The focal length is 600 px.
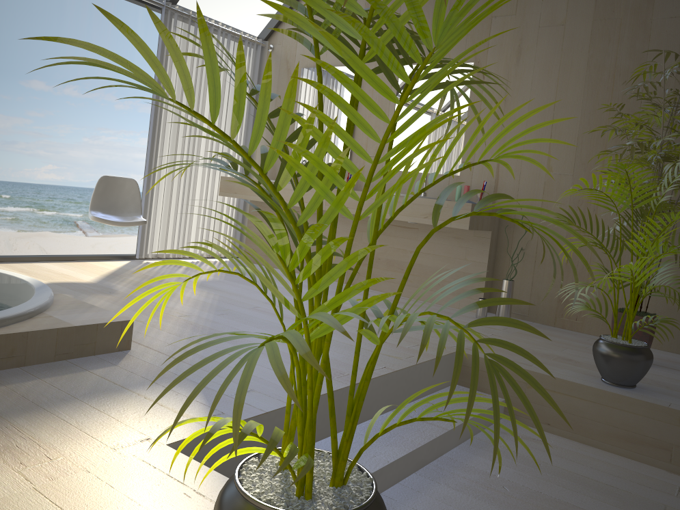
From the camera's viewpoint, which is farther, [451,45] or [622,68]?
[622,68]

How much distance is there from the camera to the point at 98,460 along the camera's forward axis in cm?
154

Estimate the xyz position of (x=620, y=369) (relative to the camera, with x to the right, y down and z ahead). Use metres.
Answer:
(1.26, 0.51, 2.75)

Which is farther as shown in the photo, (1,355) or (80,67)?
(80,67)

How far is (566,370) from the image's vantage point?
3007 mm

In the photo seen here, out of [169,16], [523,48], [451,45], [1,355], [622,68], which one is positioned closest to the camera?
[451,45]

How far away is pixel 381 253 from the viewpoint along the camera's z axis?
4.85 meters

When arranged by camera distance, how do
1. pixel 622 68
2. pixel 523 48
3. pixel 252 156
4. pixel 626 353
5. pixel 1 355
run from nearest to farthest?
pixel 1 355, pixel 626 353, pixel 622 68, pixel 523 48, pixel 252 156

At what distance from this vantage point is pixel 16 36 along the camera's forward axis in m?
13.0

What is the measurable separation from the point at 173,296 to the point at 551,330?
2.45 m

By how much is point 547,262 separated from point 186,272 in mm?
2665

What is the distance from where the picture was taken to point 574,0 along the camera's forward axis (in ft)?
13.3

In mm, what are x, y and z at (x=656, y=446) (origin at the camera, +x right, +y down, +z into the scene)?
(1342, 807, 2621)

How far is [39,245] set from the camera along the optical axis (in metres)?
14.0

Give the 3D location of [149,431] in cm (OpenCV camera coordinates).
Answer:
(-54, 50, 174)

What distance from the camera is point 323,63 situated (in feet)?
2.36

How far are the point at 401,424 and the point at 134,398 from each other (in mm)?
1211

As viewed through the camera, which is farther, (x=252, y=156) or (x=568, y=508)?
(x=252, y=156)

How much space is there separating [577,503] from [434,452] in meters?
0.53

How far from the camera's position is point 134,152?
48.8ft

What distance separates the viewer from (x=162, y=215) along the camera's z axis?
5.08 metres

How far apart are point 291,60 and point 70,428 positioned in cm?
451

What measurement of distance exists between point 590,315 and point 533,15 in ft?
7.02
